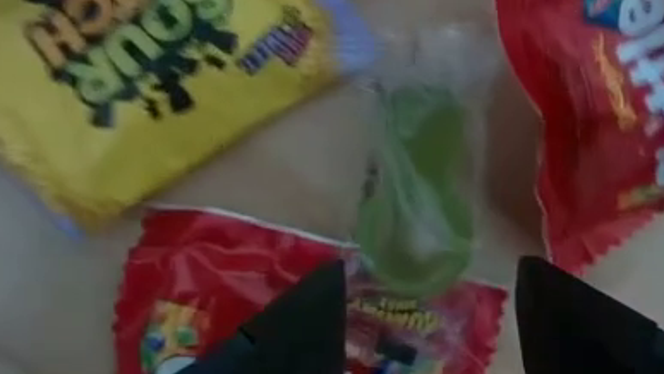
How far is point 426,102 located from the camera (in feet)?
0.40

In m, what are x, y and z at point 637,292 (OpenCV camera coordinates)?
(0.075, 0.026, 0.132)

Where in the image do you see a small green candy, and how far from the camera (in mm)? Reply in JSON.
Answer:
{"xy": [416, 191], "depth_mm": 117}

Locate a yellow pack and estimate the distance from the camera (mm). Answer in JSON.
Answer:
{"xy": [129, 45], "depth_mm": 116}

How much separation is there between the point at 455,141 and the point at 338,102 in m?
0.03

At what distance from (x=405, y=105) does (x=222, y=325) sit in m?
0.06

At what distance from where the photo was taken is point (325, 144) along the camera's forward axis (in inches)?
4.89

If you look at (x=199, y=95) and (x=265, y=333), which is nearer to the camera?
(x=265, y=333)

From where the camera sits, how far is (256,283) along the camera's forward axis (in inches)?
4.62

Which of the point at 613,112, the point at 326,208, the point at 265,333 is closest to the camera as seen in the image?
the point at 265,333

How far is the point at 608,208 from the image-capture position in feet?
0.37

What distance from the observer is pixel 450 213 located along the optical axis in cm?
12.0

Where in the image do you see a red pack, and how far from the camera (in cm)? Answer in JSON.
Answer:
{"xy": [642, 62], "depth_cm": 10.3}

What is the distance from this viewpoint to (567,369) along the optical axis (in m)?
0.08

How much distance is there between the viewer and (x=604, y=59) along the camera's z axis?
4.02 inches

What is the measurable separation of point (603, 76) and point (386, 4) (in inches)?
1.96

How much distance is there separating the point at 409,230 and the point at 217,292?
0.04 metres

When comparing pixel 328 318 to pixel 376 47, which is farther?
pixel 376 47

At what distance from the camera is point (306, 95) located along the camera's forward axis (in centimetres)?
12.2

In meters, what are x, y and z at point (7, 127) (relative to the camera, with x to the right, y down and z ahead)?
(-0.064, -0.012, 0.114)
